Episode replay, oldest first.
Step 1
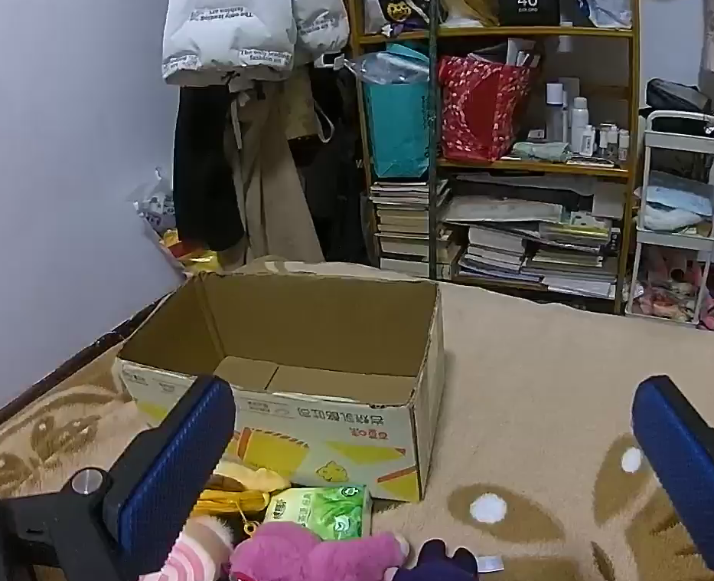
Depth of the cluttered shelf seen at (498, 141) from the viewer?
Around 41.1 inches.
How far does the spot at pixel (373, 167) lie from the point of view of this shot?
Depth: 47.4 inches.
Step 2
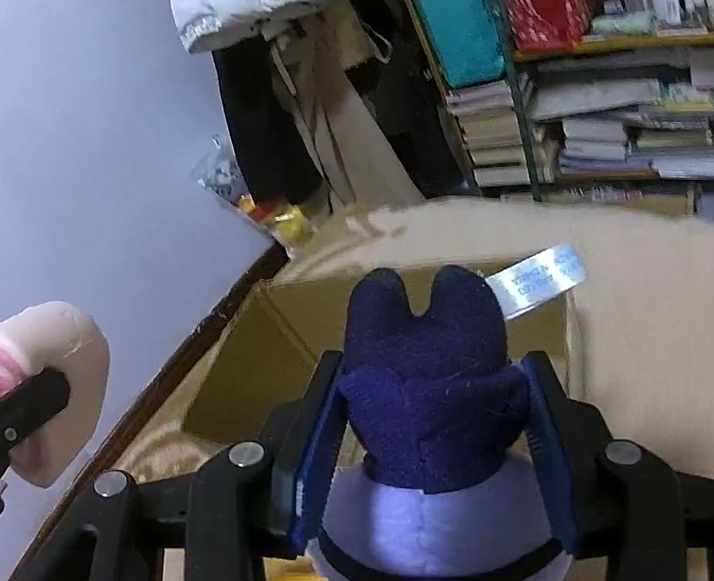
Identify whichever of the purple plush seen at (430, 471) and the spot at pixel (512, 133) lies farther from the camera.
The spot at pixel (512, 133).
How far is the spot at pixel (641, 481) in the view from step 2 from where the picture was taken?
Estimated at 2.5 inches.
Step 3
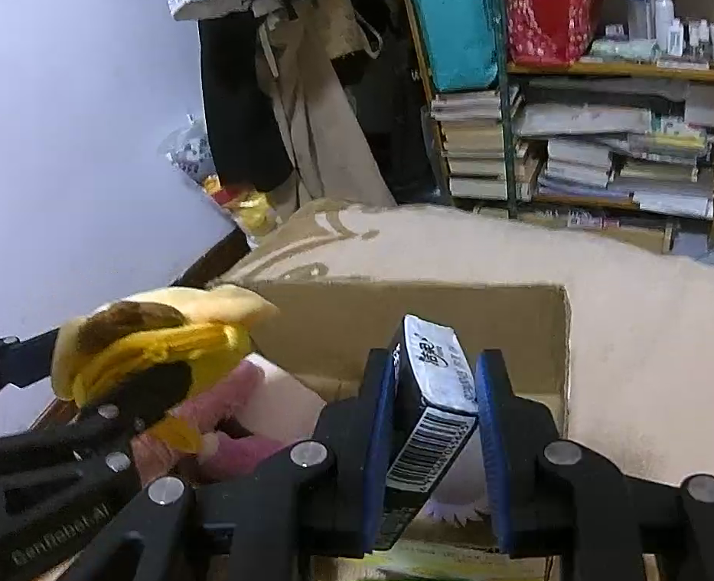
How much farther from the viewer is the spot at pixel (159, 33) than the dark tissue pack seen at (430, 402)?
Just about 36.9 inches.
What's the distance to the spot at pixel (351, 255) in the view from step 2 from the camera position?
Maybe 23.9 inches.
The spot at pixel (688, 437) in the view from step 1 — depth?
Close to 2.8 inches.
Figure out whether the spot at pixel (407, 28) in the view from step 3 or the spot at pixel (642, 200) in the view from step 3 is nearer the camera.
Closer: the spot at pixel (642, 200) in the view from step 3
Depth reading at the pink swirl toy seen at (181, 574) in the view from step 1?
It's about 9.6 inches away.
